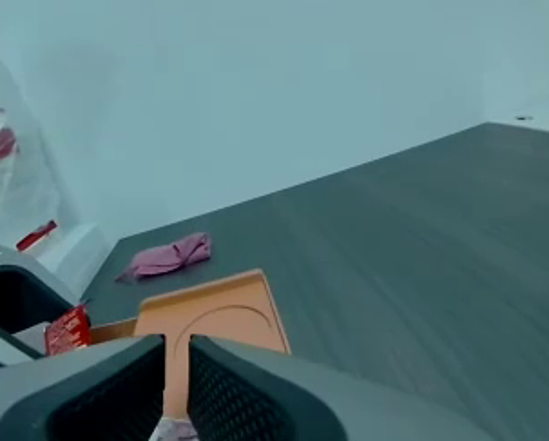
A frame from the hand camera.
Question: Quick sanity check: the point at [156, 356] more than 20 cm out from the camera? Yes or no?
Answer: no

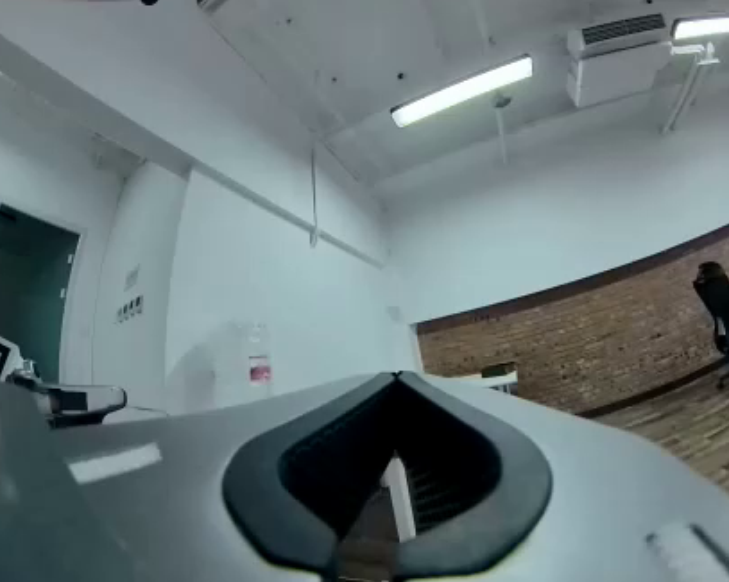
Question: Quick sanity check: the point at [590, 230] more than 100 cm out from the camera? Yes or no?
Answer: yes

